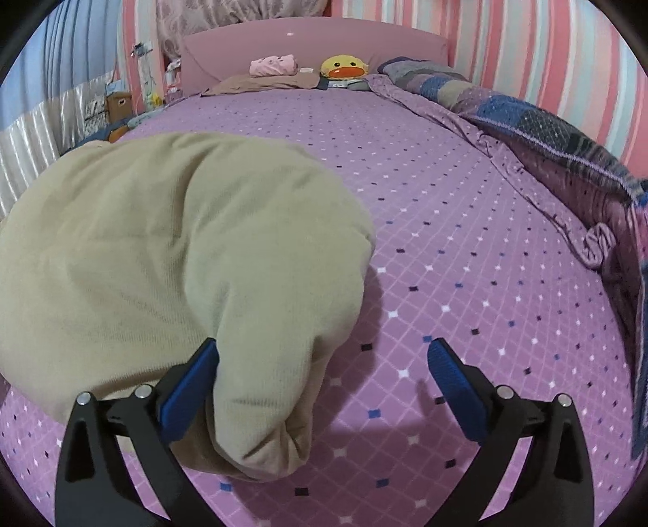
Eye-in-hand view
Find the depth of point x=464, y=224.
Approximately 301 mm.

From where this photo was taken, how far away is point x=202, y=229?
Approximately 116 mm.

nearer the camera? point x=208, y=100 or point x=118, y=354
Point x=118, y=354.

Work out how far point x=177, y=285 is from the camera's viewpoint.
Approximately 109 mm.

